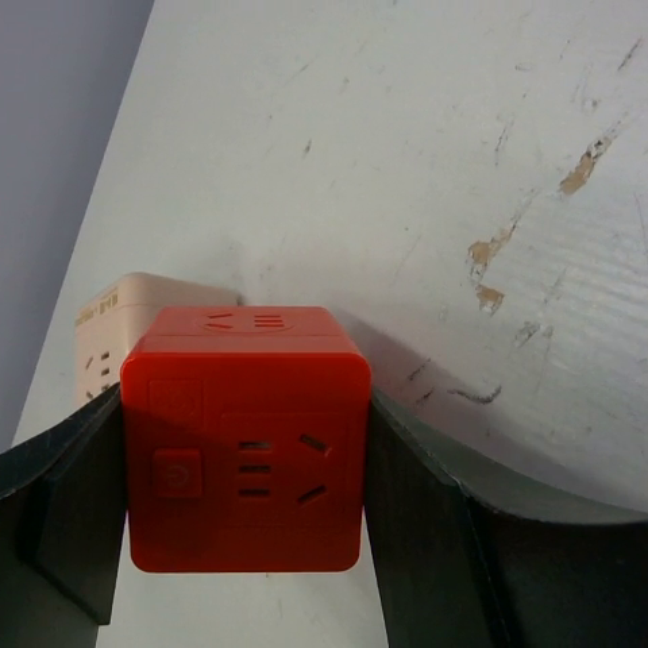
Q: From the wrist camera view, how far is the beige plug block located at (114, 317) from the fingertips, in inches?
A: 3.0
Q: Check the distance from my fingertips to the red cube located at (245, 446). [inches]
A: 1.0
